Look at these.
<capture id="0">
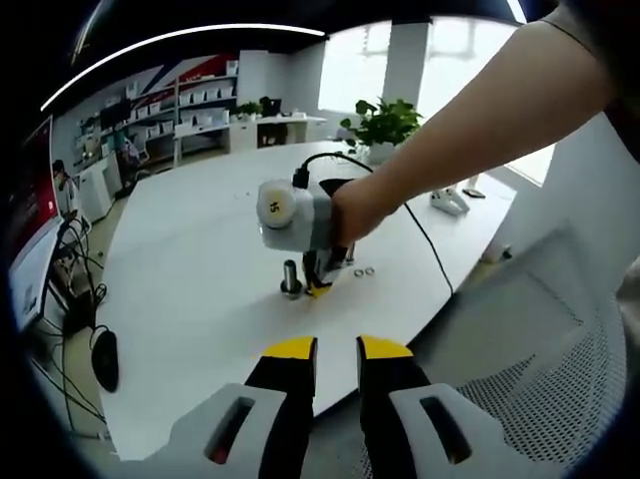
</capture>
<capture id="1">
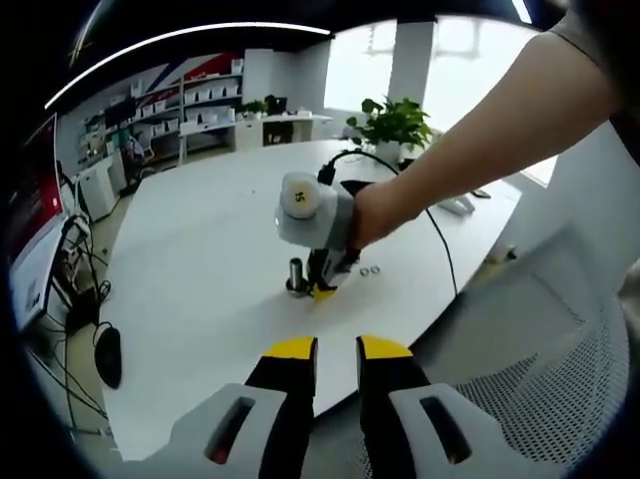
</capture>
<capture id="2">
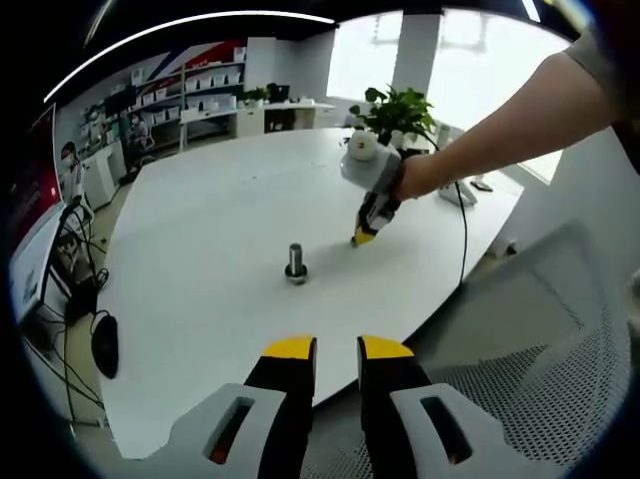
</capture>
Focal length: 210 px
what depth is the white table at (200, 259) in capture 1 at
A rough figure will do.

0.37 m.

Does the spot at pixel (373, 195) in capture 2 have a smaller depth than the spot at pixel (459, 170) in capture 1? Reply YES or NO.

NO.

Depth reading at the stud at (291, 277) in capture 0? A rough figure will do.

0.31 m.

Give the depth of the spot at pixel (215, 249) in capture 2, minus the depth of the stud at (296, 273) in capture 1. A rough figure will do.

0.06 m.

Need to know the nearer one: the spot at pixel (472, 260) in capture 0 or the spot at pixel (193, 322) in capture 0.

The spot at pixel (193, 322) in capture 0.

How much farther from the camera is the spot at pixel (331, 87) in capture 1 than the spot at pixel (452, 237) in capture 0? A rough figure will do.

3.12 m.

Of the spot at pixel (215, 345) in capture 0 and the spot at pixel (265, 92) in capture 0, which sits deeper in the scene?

The spot at pixel (265, 92) in capture 0.

